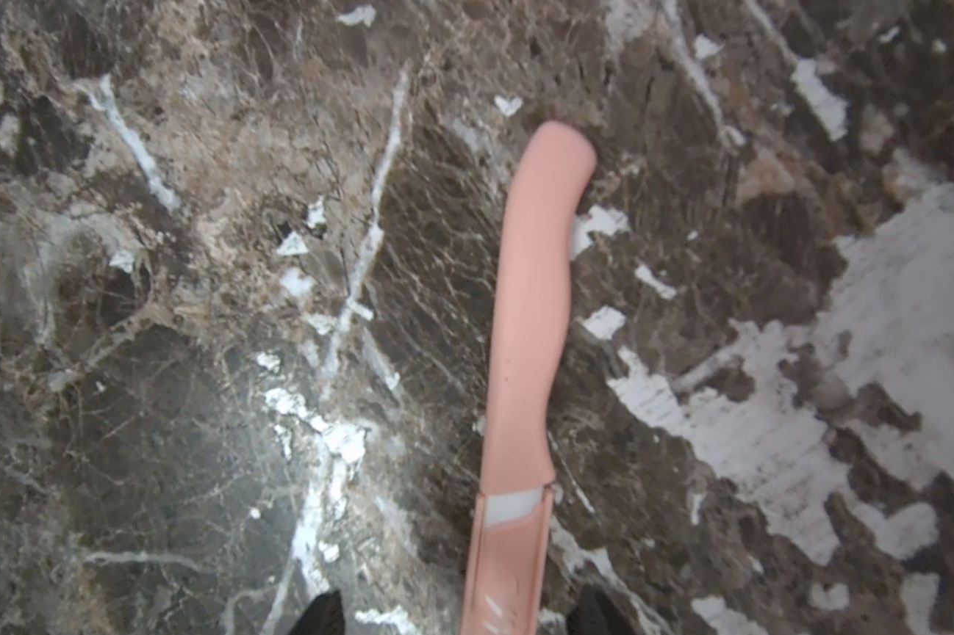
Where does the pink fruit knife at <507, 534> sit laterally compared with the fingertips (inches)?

Right by 0.5 inches

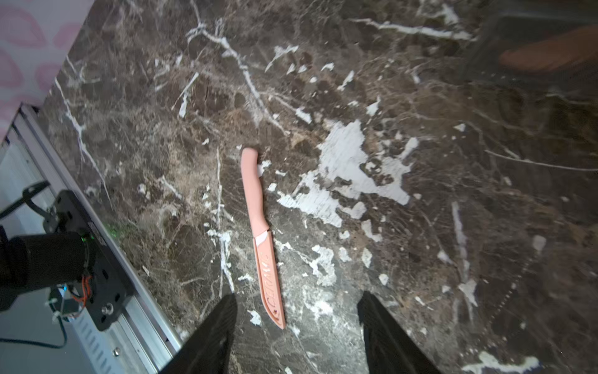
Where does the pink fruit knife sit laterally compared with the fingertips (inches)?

Left by 1.4 inches

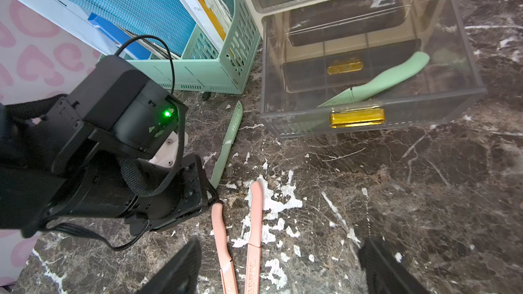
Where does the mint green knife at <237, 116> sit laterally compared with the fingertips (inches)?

Left by 3.3 inches

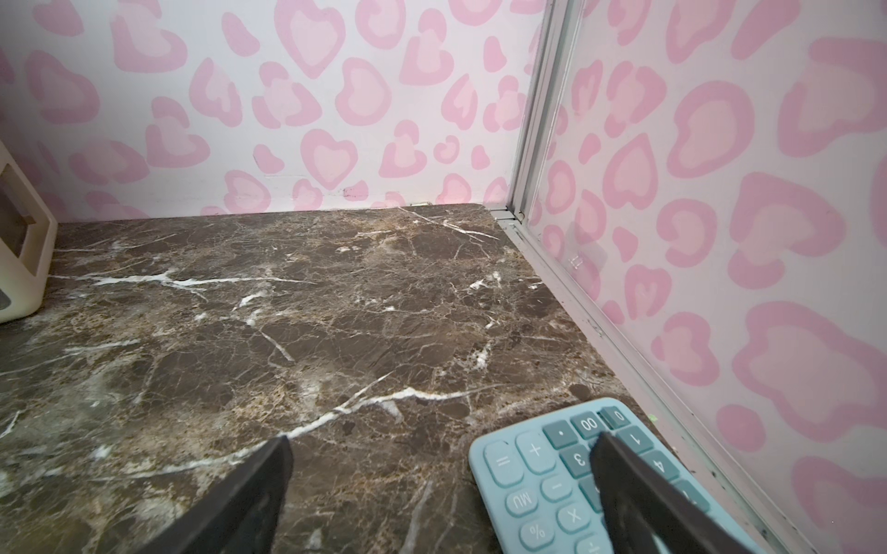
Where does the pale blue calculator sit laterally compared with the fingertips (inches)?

Right by 2.0 inches

